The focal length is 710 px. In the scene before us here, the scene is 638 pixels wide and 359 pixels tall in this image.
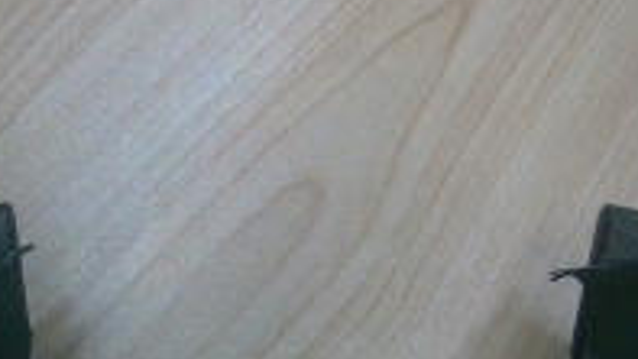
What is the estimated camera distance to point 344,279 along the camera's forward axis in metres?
0.105

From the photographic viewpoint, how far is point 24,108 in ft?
0.381

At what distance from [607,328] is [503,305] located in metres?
0.019

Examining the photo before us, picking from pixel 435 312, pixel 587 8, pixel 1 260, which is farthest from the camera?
pixel 587 8

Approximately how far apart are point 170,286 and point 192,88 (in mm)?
37

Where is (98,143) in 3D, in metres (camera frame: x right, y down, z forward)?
(-0.036, -0.006, 0.114)

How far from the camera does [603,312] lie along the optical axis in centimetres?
8.9

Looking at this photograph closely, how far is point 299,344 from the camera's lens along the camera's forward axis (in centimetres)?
9.9

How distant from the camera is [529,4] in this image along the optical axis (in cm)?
13.8

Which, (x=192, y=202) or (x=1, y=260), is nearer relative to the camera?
(x=1, y=260)

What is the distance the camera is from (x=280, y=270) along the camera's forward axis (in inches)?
4.14

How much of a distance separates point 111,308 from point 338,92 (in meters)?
0.053

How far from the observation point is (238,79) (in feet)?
0.404

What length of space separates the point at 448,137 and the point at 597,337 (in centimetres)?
4.2

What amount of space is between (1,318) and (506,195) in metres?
0.078

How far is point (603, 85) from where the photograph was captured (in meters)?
0.130

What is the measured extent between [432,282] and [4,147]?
2.82 inches

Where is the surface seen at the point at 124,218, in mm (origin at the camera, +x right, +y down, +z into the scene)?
(-30, 6, 107)

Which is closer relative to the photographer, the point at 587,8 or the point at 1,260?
the point at 1,260

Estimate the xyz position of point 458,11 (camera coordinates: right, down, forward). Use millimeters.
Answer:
(25, -30, 136)

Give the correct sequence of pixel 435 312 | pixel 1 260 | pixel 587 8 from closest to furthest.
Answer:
1. pixel 1 260
2. pixel 435 312
3. pixel 587 8

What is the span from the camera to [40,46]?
123mm

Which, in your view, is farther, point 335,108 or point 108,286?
point 335,108
